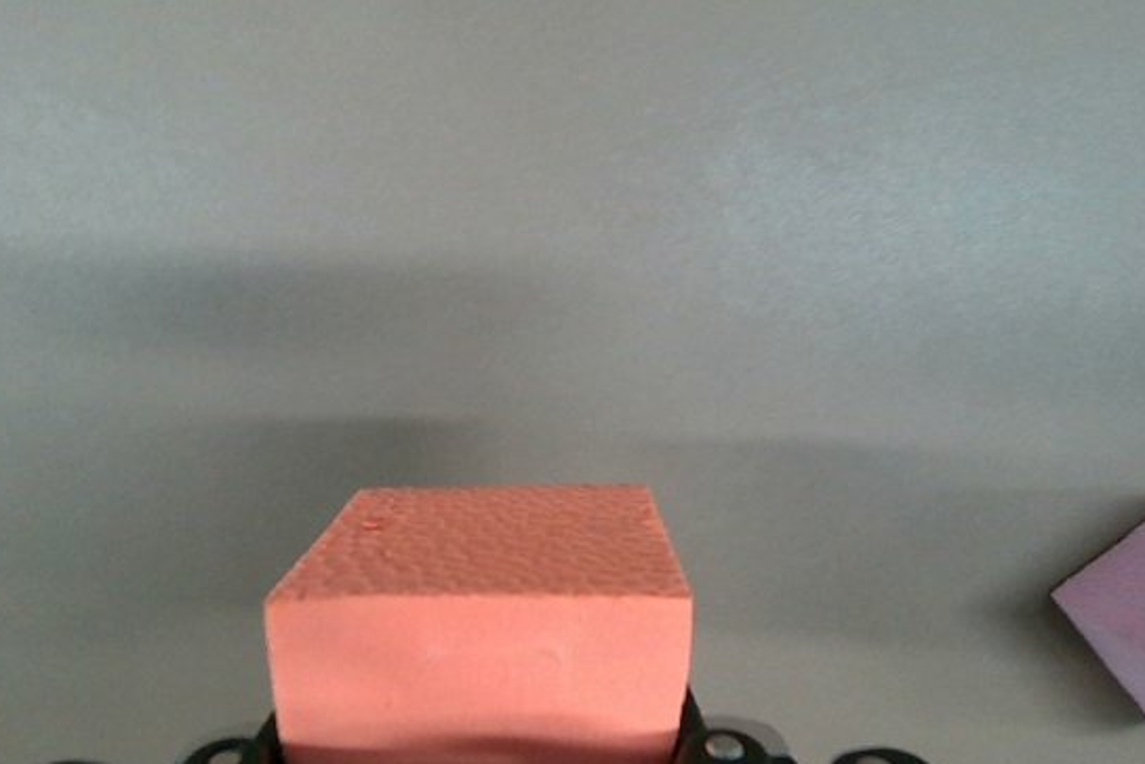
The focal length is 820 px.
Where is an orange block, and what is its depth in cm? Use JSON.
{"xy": [483, 642], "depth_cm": 10.8}
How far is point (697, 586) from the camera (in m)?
0.281
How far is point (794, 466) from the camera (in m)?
0.274
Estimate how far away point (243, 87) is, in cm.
26.2
